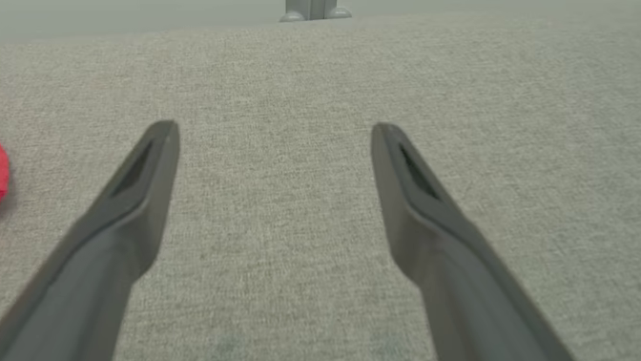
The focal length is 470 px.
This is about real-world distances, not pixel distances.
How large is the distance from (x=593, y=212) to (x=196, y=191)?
0.157 metres

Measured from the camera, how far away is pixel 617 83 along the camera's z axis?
27.1 cm

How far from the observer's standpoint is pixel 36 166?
0.647ft

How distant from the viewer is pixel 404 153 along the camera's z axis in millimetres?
99

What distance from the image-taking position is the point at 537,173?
211 mm

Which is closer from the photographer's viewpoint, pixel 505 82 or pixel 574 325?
pixel 574 325

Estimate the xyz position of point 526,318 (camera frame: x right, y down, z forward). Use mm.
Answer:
(28, 18, 70)

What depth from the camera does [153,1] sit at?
22.98 inches

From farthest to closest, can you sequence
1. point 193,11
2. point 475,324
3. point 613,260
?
1. point 193,11
2. point 613,260
3. point 475,324

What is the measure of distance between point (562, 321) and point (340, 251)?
0.238 ft

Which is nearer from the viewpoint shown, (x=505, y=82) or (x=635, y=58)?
(x=505, y=82)

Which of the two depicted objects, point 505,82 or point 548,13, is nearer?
point 505,82

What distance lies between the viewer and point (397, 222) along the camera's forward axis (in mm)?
91

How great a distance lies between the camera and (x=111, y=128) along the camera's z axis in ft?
0.721

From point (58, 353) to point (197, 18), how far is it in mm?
624

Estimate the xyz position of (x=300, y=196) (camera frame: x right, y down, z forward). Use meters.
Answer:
(-0.008, 0.006, 0.194)

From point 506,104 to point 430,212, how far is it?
186 millimetres

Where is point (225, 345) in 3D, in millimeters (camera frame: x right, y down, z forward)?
(-30, 51, 149)

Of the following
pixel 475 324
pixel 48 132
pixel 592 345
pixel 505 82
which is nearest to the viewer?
pixel 475 324

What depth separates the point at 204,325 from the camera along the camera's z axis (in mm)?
153

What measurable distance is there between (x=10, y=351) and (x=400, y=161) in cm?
7.2

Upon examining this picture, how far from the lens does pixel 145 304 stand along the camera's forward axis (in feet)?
0.511

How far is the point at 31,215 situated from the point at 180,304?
0.256 ft
